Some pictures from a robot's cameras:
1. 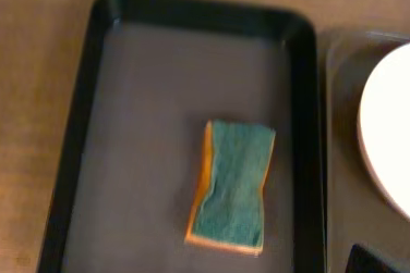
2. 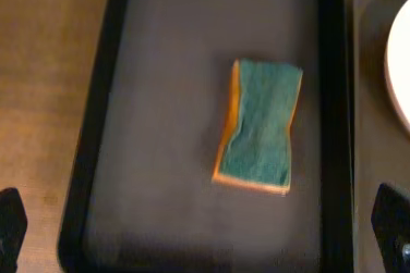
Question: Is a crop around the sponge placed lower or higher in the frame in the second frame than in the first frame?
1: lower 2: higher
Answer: 2

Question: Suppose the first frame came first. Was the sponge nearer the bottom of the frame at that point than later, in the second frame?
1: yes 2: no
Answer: 1

